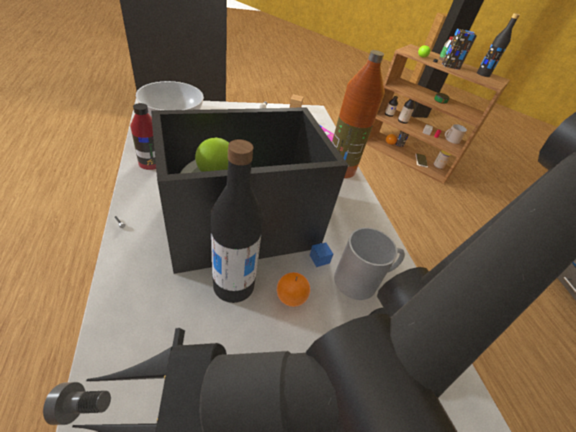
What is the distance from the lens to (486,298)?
0.264m

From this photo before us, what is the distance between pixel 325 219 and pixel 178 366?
0.393 meters

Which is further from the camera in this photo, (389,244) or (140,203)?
(140,203)

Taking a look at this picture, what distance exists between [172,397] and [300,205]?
1.187 feet

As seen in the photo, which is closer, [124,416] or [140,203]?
[124,416]

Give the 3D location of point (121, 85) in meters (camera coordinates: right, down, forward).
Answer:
(-1.264, -0.991, 2.473)

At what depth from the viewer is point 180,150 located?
638 mm

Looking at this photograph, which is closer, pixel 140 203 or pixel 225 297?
pixel 225 297

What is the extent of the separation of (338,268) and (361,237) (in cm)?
7.3

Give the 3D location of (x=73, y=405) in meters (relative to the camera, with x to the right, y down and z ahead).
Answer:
(-0.210, 0.185, 0.319)

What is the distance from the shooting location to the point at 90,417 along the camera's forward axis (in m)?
0.432

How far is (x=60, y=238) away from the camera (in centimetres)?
142.4

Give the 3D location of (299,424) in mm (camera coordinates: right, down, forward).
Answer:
(9, 162, 254)

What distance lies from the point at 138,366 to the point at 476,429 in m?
0.491

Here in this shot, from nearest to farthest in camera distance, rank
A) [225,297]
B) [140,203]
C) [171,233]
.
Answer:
[171,233]
[225,297]
[140,203]

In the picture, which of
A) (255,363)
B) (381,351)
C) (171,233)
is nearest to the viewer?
(381,351)

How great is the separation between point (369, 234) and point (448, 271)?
321 millimetres

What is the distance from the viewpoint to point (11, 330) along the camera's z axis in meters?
1.130

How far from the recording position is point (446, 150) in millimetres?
2029

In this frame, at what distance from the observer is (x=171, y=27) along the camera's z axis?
183.6 cm

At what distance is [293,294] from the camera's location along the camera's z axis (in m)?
0.554

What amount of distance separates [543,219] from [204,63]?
209.8cm

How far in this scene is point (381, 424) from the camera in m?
0.225
